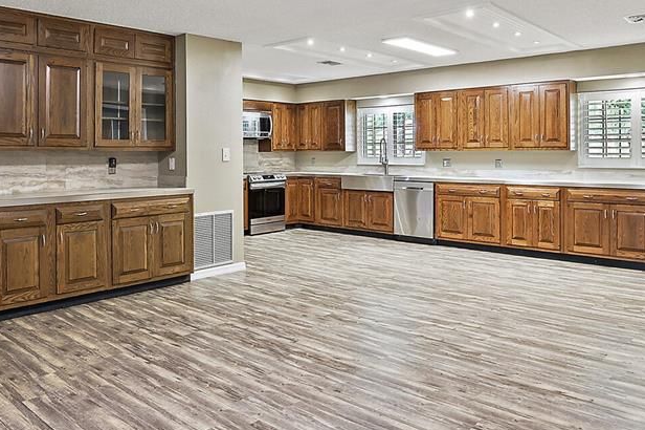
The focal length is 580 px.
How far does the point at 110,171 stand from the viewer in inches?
216

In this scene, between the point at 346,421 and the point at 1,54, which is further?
the point at 1,54

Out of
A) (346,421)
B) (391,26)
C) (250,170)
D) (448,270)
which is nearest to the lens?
(346,421)

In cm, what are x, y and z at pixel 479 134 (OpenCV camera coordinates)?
(208, -109, 795)

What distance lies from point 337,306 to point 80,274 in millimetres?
2161

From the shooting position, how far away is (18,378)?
10.5ft

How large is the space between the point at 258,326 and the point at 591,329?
7.82 ft

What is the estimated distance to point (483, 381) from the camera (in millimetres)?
3369

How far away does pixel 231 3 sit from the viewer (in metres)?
4.44

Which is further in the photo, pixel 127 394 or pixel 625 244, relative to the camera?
pixel 625 244

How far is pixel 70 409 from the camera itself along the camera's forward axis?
9.31 feet

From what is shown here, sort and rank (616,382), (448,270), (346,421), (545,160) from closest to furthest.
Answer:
(346,421) → (616,382) → (448,270) → (545,160)

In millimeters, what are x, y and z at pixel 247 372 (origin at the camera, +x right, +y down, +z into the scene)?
(-444, 910, 3396)

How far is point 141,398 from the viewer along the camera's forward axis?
3.00m

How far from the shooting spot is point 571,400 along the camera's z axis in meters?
3.16

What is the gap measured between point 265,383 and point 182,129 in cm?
315

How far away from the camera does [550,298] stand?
5312 mm

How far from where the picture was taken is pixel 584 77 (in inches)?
278

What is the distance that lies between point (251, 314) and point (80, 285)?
1.47m

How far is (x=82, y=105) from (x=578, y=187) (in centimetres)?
546

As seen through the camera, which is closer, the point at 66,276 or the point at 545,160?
the point at 66,276

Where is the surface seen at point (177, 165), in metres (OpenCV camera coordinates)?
(-1.48, -0.51, 5.71)

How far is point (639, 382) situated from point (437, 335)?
1.20m
